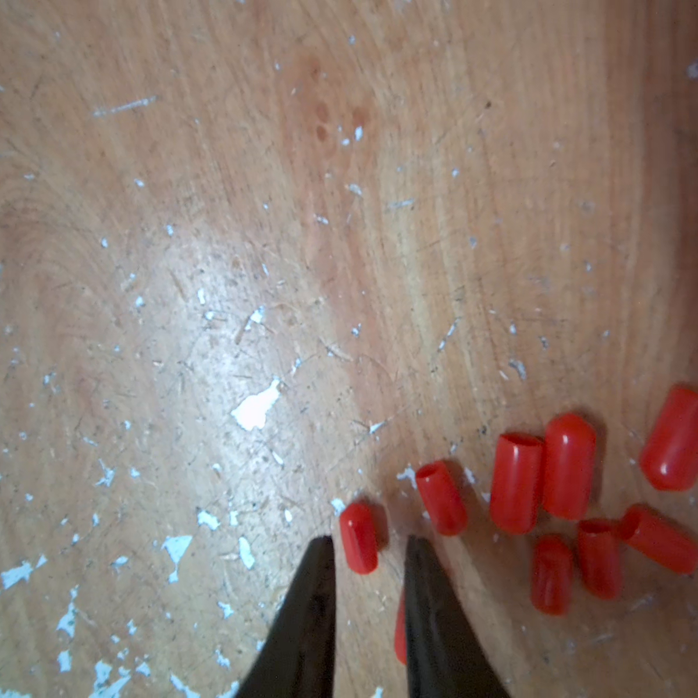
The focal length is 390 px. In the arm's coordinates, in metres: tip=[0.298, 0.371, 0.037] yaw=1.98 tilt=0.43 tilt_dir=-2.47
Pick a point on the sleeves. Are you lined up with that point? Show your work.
Sleeves: pixel (358, 547)
Where the gripper would land: (392, 523)
Gap right in the picture ≈ -0.010 m
Gap up in the picture ≈ -0.005 m
Picture right, in the arm's axes = (cos(yaw), sin(yaw)) = (cos(1.98), sin(1.98)) = (-0.398, 0.917)
Picture up, in the arm's axes = (-sin(yaw), cos(yaw)) = (-0.917, -0.398)
Move = gap right × picture right + gap up × picture up = -0.010 × (-0.398, 0.917) + (-0.005) × (-0.917, -0.398) = (0.009, -0.007) m
New position = tip + move = (0.298, 0.371) + (0.009, -0.007) = (0.307, 0.364) m
Length of the move = √(0.009² + (-0.007)²) = 0.011 m
Lined up (within 0.02 m)? 0.011 < 0.02, so yes
